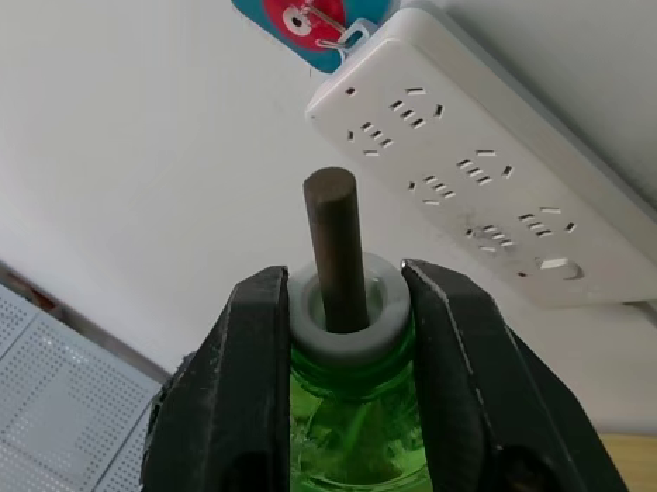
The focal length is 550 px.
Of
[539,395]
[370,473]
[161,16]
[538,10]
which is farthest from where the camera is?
[161,16]

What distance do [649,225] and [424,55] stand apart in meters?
0.124

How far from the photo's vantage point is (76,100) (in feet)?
1.519

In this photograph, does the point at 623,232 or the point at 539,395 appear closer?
the point at 539,395

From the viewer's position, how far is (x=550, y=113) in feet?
0.755

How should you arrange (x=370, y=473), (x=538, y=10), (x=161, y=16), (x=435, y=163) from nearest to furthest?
1. (x=370, y=473)
2. (x=538, y=10)
3. (x=435, y=163)
4. (x=161, y=16)

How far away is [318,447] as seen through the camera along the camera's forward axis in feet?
0.320

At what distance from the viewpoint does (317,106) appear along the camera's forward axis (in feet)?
0.860

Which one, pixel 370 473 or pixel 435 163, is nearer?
pixel 370 473

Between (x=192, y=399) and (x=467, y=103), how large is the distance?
0.635 ft

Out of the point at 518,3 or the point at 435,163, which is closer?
the point at 518,3

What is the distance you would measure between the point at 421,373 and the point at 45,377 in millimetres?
1428

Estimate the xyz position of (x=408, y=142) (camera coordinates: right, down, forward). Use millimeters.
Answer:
(37, -48, 255)

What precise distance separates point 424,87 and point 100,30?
25.3 centimetres

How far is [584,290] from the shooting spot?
0.293m

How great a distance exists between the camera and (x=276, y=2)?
0.263 meters

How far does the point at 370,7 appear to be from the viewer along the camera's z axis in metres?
0.243

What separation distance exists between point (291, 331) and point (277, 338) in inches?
0.47

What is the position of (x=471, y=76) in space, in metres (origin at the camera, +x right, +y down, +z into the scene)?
(0.057, -0.067, 0.218)

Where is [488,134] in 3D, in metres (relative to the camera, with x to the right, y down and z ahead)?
(0.068, -0.048, 0.235)

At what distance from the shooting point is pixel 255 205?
0.462 m

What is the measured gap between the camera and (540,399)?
0.066 metres
